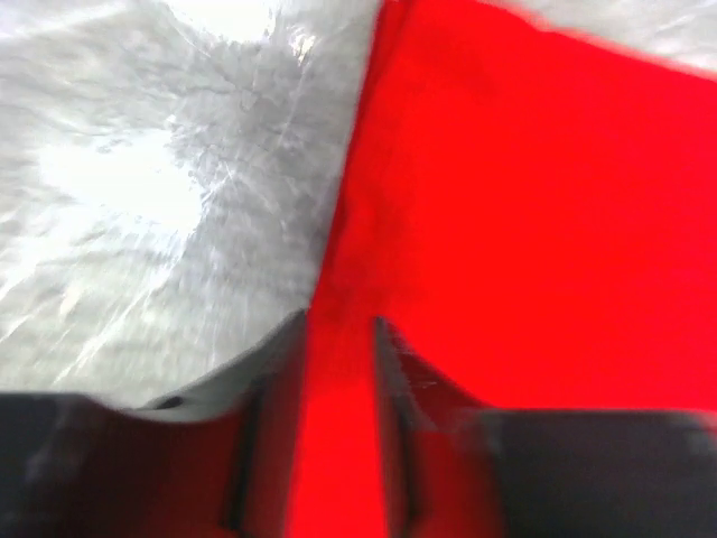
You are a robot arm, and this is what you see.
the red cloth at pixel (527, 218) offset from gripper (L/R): 0.078 m to the right
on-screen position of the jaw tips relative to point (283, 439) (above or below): above
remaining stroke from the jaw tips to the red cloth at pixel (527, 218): 0.056 m
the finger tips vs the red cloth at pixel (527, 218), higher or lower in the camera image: lower
